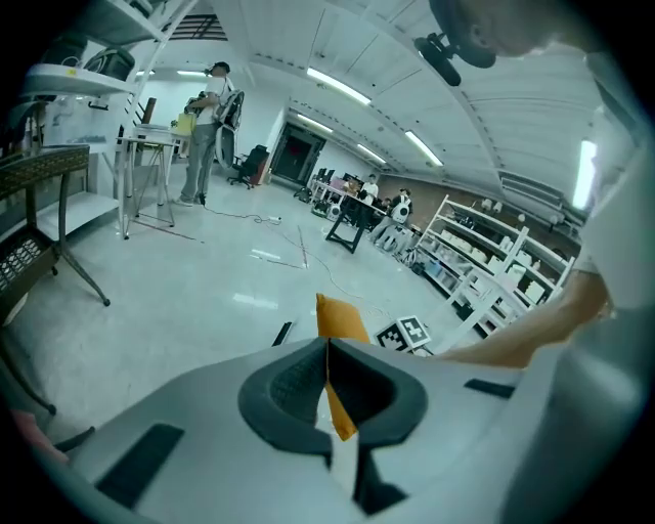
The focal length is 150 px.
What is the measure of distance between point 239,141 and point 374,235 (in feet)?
14.664

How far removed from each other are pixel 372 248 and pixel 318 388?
11.134 feet

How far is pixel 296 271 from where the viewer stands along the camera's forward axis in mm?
1296

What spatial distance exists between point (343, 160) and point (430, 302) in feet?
19.015

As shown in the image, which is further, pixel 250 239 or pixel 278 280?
pixel 250 239

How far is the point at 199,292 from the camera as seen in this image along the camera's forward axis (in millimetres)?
697

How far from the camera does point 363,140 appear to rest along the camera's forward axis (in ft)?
14.767

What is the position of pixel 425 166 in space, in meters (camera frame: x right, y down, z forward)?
(3.157, -3.086, 3.987)

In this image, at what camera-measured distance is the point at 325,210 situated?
150.70 inches

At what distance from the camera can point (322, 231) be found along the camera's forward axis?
2.700 meters

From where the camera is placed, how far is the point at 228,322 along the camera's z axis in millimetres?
655

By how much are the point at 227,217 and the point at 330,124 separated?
487.1 cm

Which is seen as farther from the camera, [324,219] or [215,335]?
[324,219]

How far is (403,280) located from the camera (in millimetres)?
2354

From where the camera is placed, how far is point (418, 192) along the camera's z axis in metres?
4.595

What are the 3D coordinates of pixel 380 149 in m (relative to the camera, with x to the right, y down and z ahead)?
(1.917, -4.040, 4.659)

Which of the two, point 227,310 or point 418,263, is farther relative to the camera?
point 418,263
